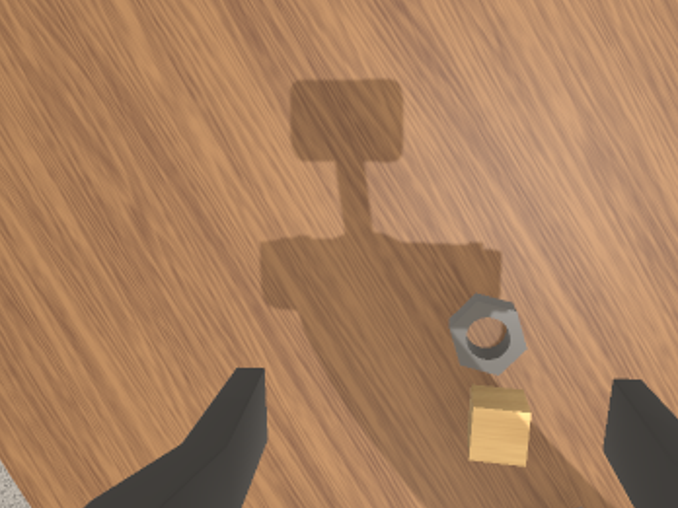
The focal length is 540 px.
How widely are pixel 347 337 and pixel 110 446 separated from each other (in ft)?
0.594

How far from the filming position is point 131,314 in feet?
1.188

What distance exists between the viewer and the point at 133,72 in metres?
0.336

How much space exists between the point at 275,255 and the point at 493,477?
0.192 meters

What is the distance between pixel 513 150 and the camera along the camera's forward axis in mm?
297

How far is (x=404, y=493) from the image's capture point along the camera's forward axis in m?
0.344

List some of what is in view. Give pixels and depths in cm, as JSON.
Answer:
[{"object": "block", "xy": [497, 425], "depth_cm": 29.2}, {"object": "nut", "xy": [491, 355], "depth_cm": 30.4}]

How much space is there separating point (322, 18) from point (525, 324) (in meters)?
0.214

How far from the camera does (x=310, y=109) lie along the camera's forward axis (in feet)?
1.040

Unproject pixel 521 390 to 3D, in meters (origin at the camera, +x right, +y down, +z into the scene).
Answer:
(0.110, 0.082, 0.317)

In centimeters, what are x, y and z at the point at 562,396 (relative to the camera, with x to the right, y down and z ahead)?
(13.4, 8.5, 31.3)

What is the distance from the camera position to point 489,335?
12.46 inches

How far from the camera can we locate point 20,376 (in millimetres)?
386

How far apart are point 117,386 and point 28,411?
0.227 ft

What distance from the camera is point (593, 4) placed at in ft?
0.906
